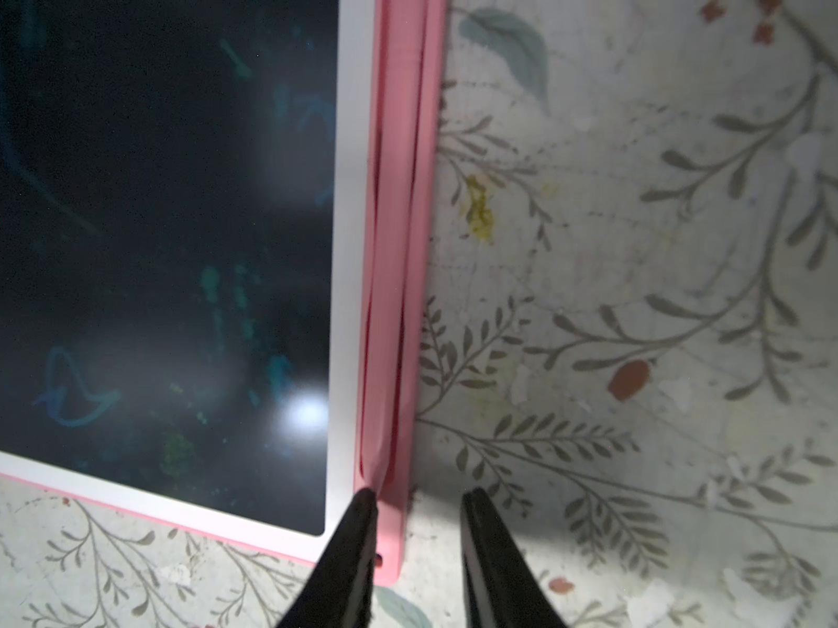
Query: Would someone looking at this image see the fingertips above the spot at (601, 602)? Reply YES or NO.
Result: YES.
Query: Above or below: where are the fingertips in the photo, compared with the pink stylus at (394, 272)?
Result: Below.
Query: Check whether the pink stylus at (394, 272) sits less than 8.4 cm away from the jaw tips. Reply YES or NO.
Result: YES.
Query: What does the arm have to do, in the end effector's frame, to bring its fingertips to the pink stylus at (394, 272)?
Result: Left 0.9 cm, up 5.5 cm and forward 2.2 cm.
